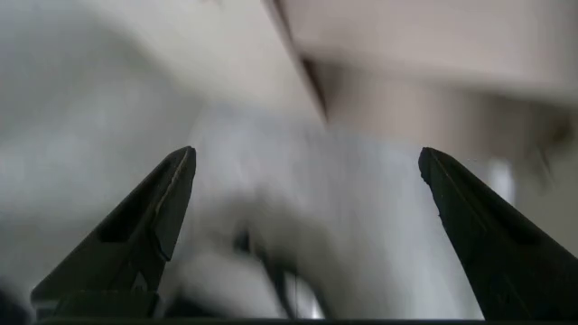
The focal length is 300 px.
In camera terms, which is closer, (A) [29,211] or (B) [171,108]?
(A) [29,211]

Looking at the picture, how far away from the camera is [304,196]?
0.754m

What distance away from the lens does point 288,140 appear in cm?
80.4

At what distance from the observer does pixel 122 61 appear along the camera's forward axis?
0.652 m

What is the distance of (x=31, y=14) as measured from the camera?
19.48 inches

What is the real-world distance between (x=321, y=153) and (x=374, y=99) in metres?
0.207

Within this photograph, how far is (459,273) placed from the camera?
61.3cm

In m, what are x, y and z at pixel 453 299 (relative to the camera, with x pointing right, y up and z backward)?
(0.341, -0.283, -0.606)

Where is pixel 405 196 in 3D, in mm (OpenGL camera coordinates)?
(267, -80, -675)

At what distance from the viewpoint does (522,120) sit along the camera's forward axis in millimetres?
520

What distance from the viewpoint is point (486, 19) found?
0.324 metres

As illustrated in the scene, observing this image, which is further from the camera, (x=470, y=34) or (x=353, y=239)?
(x=353, y=239)

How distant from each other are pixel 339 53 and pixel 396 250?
47.5cm

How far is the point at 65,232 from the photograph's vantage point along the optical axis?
2.190 ft

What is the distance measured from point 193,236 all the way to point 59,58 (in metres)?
0.519

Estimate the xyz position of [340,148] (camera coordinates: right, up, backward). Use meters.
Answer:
(0.132, 0.033, -0.751)

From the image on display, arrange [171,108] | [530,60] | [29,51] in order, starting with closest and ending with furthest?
[530,60], [29,51], [171,108]

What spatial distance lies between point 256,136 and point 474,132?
0.521m

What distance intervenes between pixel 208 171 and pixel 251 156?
5.56 inches

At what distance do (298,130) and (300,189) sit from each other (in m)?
0.160

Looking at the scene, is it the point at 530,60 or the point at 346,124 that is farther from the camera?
the point at 346,124

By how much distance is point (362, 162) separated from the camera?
28.51 inches

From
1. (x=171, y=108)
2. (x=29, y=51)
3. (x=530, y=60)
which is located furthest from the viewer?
(x=171, y=108)
